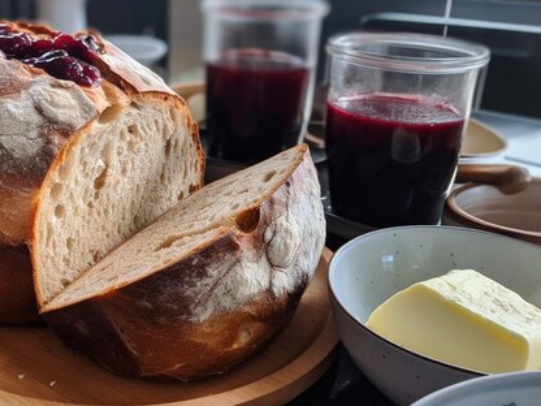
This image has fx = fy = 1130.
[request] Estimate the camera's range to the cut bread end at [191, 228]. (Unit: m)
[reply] 0.541 metres.
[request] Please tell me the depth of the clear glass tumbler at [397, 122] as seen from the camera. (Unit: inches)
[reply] 23.9 inches.
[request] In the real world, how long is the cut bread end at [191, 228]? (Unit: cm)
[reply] 14.6 centimetres.
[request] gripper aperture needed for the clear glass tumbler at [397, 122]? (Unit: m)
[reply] 0.076 metres.
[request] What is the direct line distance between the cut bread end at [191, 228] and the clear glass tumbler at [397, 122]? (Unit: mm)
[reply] 142 millimetres.
